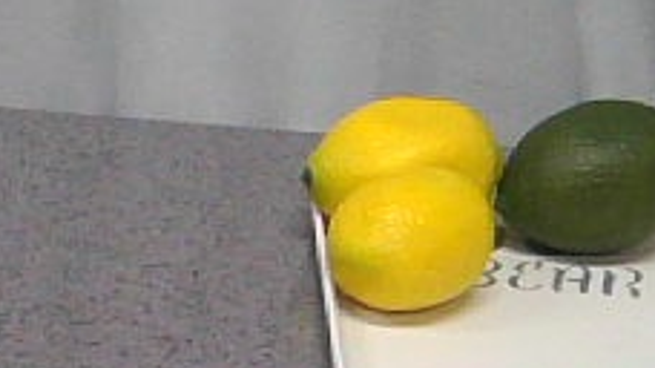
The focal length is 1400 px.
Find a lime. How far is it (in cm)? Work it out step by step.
Position in the image: (598, 179)
Edge pixels: (597, 102), (597, 254)
Apparent size = 254 − 102 = 152 px
Real size ≈ 6.6 cm
Depth = focal length × real size ÷ apparent size = 1400 × 6.6 ÷ 152 = 60.8 cm
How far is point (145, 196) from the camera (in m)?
0.669
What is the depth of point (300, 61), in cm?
74.9
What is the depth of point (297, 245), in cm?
63.1
